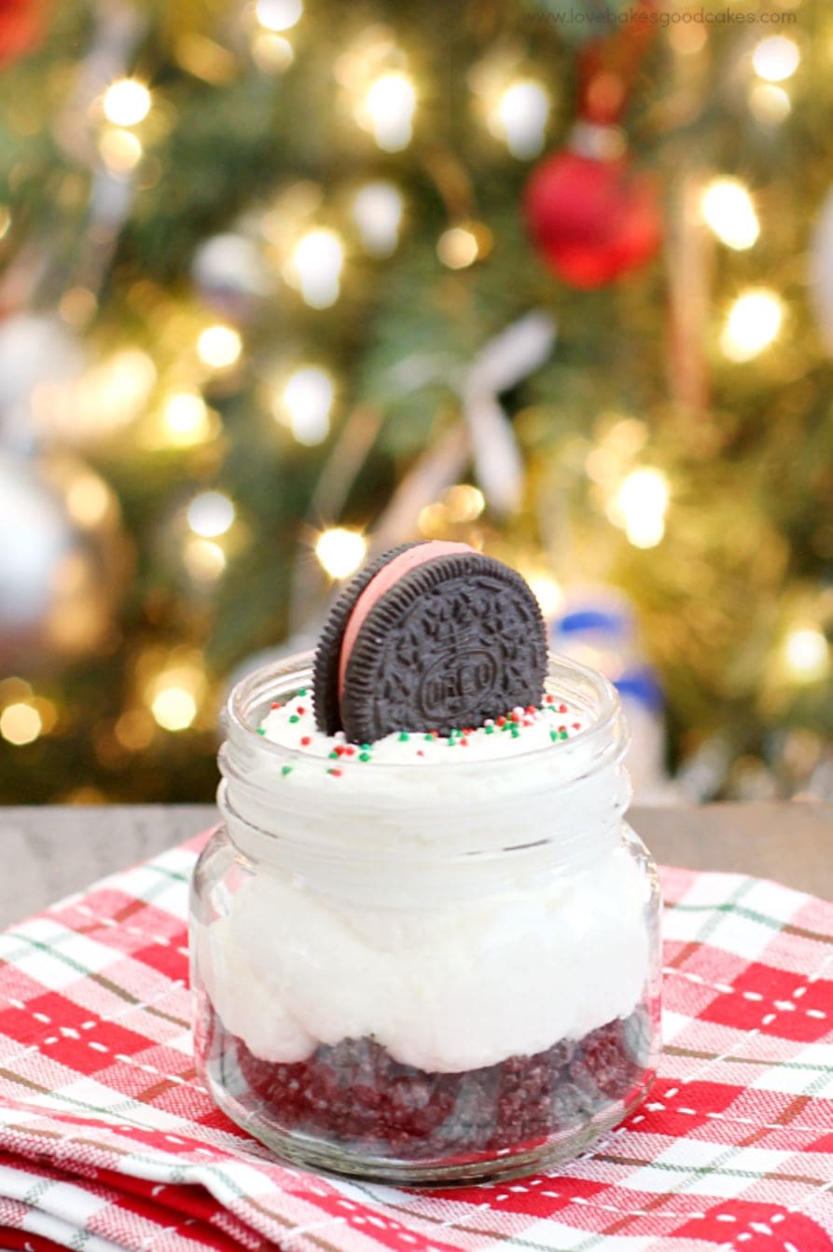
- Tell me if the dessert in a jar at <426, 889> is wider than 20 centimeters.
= no
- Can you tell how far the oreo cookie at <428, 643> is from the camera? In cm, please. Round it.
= 46
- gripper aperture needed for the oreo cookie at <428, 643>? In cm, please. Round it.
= 5
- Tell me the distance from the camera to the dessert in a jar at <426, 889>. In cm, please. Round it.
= 44
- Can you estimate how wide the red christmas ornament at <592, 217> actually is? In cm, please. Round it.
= 5
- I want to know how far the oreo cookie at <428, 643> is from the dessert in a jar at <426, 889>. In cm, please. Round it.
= 5
